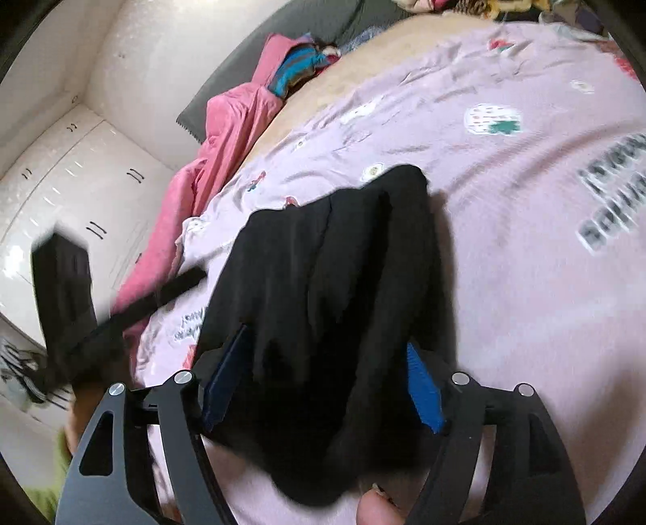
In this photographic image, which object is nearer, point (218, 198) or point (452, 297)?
point (452, 297)

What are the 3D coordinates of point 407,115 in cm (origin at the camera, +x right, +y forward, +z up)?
(11.6, 27.5, 20.2)

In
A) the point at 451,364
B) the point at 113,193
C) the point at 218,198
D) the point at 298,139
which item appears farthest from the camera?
the point at 113,193

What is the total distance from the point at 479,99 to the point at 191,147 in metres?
2.760

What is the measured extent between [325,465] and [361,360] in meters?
0.064

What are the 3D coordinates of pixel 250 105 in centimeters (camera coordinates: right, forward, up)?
(-38.2, 109.8, 86.2)

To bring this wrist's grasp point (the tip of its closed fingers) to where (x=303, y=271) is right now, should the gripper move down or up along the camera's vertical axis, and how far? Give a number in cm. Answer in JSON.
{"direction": "up", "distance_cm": 3.3}

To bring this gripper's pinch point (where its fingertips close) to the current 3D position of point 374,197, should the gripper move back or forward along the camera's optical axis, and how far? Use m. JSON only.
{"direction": "forward", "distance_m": 0.025}

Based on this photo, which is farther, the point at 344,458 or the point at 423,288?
the point at 423,288

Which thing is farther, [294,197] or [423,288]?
[294,197]

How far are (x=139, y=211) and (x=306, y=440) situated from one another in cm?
276.5

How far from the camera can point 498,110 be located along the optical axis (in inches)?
6.83

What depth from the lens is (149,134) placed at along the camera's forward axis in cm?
198.2

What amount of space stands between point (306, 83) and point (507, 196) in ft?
4.913

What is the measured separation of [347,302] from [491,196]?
5.27 inches

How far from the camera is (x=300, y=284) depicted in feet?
0.486

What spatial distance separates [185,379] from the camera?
0.224 ft

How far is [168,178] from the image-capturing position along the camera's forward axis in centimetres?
239.6

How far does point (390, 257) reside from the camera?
0.451 feet

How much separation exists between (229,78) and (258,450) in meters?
2.236

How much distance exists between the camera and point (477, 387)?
2.47 inches

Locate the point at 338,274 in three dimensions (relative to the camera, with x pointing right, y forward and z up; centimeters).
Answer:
(0.9, 13.6, -0.5)

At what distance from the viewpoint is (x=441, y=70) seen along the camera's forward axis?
0.279 meters

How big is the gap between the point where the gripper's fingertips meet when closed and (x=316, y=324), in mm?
6

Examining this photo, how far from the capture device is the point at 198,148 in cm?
219.7

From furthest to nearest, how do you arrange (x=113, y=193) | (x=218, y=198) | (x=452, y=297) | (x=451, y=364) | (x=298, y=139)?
1. (x=113, y=193)
2. (x=218, y=198)
3. (x=298, y=139)
4. (x=452, y=297)
5. (x=451, y=364)

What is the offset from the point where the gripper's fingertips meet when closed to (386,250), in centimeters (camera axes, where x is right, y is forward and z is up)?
(3.7, 1.3, 4.5)
